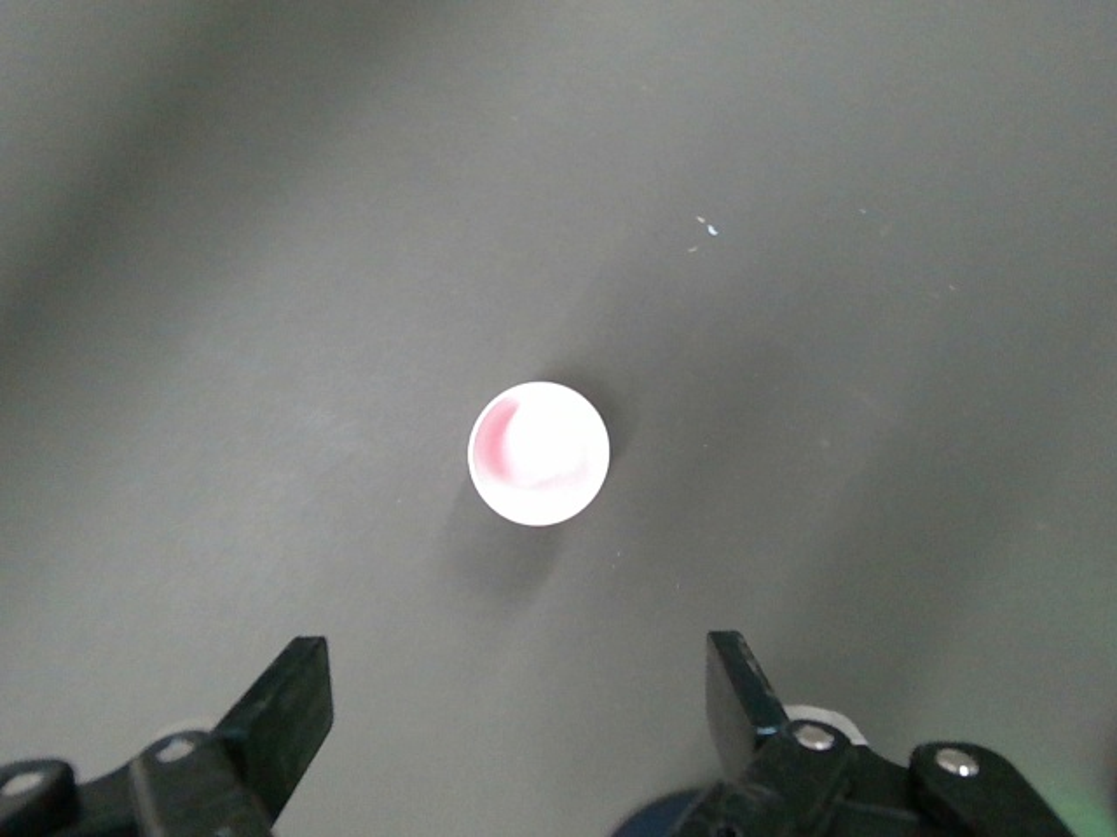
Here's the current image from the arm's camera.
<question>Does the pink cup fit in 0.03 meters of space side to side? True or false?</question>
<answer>False.</answer>
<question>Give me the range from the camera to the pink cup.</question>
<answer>The pink cup has a depth from the camera of 0.400 meters.</answer>
